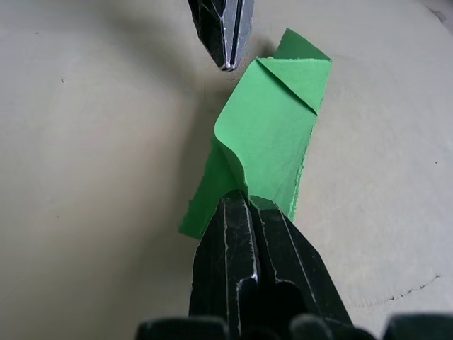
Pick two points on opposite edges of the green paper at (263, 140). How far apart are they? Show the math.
True span ~ 4.3 cm
Edge pixels: (215, 124), (304, 155)
Span in the image = sqrt((304 - 215)**2 + (155 - 124)**2) = 94 px
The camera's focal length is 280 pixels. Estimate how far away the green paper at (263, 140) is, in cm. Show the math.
Depth = focal length * true span / span in the image = 280 * 4.3 / 94 = 12.8 cm
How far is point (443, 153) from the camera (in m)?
0.164
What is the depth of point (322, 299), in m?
0.057
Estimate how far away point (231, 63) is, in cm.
12.0
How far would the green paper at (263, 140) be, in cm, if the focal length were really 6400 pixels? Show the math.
Depth = focal length * true span / span in the image = 6400 * 4.3 / 94 = 292.8 cm
